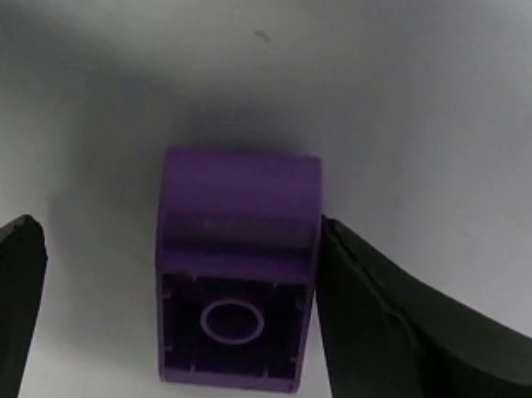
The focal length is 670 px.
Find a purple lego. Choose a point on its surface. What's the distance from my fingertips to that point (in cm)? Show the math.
Where the fingertips would meet: at (177, 231), depth ≈ 14.9 cm
Purple lego: at (237, 230), depth ≈ 13.0 cm
Forward = object depth - fingertip depth = 13.0 - 14.9 = -1.9 cm
Right of the fingertips ≈ 1.2 cm
Down from the fingertips ≈ -0.2 cm
Distance = sqrt(forward^2 + right^2 + down^2) = sqrt((-1.9)^2 + 1.2^2 + (-0.2)^2) = 2.3 cm
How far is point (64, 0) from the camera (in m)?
0.128
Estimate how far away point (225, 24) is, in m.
0.127
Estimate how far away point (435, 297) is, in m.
0.098
